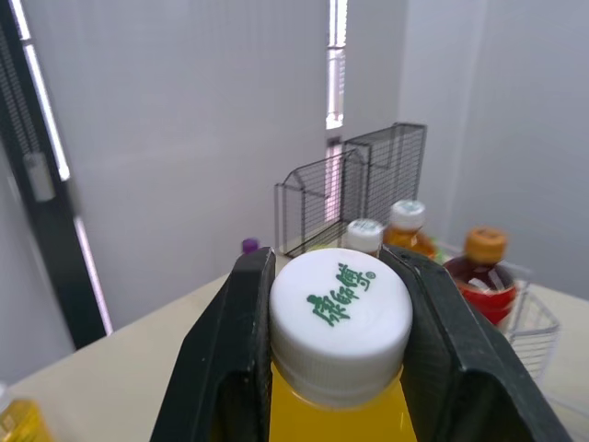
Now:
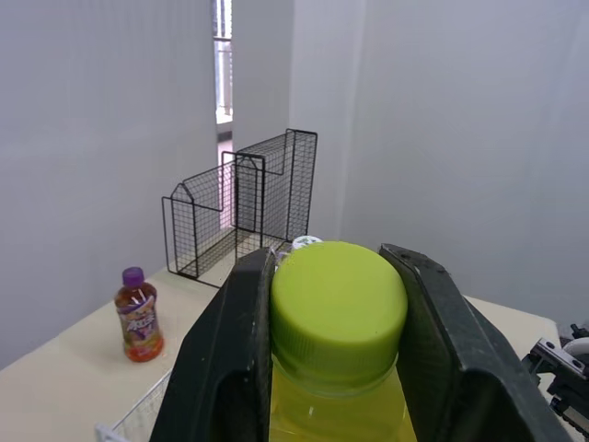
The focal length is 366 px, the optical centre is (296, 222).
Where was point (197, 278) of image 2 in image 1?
hidden
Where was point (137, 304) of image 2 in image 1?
hidden
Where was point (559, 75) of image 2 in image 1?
out of view
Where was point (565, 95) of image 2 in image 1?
out of view
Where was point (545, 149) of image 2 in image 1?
out of view
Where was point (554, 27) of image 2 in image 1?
out of view
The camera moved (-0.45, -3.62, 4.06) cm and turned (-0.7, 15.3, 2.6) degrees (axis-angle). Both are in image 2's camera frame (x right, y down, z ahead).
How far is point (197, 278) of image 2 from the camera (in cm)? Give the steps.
Match in image 1: hidden, so can't triangulate
Estimated depth ≈ 77.6 cm
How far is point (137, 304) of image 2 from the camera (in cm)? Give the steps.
Match in image 1: hidden, so can't triangulate
Estimated depth ≈ 52.8 cm
